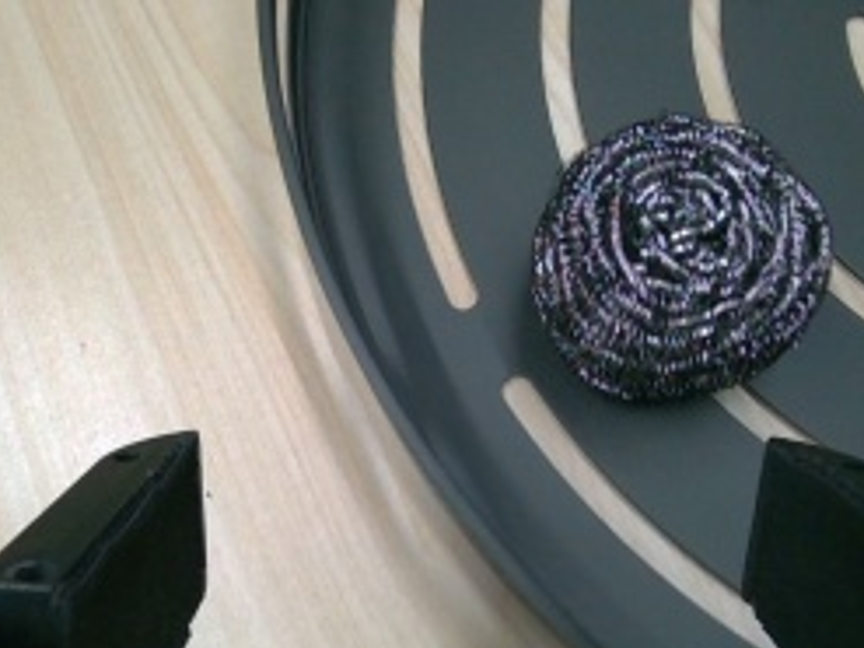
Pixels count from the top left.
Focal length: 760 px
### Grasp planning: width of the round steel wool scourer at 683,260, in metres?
I'd estimate 0.058 metres.

